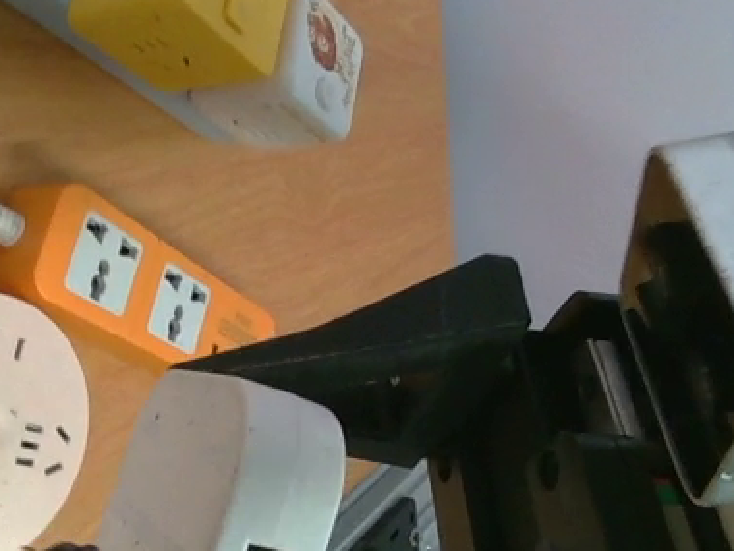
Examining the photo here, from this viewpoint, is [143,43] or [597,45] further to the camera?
[597,45]

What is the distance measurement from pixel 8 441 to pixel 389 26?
443 mm

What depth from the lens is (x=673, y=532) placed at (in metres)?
0.13

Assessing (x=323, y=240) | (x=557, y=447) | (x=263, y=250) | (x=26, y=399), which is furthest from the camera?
(x=323, y=240)

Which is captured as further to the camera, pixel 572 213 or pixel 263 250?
pixel 572 213

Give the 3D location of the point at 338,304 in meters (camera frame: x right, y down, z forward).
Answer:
(-0.020, 0.021, 0.533)

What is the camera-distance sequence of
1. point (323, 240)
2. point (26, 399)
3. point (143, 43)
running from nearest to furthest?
point (26, 399) → point (143, 43) → point (323, 240)

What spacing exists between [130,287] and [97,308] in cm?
2.0

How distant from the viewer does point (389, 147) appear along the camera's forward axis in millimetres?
601

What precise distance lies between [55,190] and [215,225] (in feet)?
0.43

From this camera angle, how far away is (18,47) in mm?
299

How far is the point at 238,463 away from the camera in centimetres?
10.3

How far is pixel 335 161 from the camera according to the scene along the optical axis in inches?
20.62

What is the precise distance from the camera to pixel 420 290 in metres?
0.16

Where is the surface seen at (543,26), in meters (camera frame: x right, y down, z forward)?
(0.157, -0.222, 0.701)

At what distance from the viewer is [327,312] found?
1.703 ft

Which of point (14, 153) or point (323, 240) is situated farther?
point (323, 240)

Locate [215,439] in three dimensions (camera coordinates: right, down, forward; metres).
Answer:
(-0.023, 0.025, 0.111)

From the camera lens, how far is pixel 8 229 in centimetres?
27.7

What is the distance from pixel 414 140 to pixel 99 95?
346 mm

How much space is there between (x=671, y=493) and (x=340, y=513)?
1.463ft

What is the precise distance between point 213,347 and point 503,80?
46.7 cm

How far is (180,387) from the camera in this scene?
129mm
